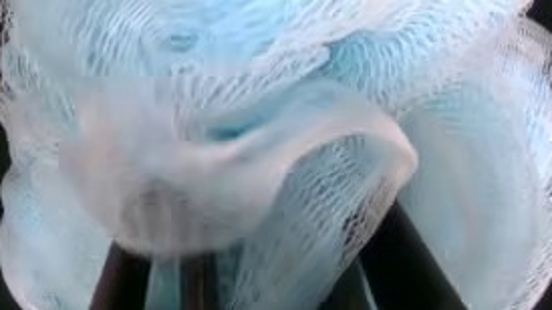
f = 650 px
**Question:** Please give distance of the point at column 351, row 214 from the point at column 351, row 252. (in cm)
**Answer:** 0.5

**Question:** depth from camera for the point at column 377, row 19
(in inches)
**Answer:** 4.1

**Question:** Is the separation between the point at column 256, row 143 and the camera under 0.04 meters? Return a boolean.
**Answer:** false

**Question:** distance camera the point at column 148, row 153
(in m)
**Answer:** 0.094

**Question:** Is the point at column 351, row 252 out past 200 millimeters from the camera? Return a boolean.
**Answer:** false

